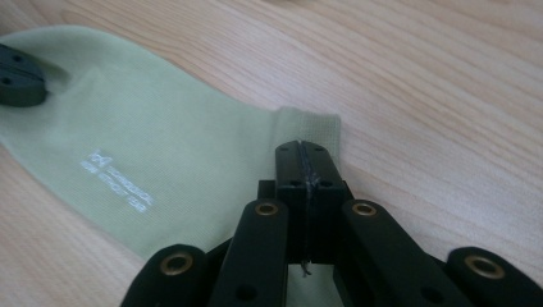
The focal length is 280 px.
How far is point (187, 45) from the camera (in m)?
0.147
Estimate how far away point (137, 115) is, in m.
0.133
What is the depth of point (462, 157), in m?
0.114
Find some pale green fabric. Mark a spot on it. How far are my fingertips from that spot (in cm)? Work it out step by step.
Where the fingertips would meet: pixel (293, 169), depth ≈ 11.2 cm
Pale green fabric: pixel (150, 150), depth ≈ 12.6 cm
Ahead = object depth - fingertip depth = 12.6 - 11.2 = 1.4 cm
Right of the fingertips ≈ -6.3 cm
Down from the fingertips ≈ -0.8 cm
Distance = √(ahead² + right² + down²) = √(1.4² + (-6.3)² + (-0.8)²) = 6.5 cm
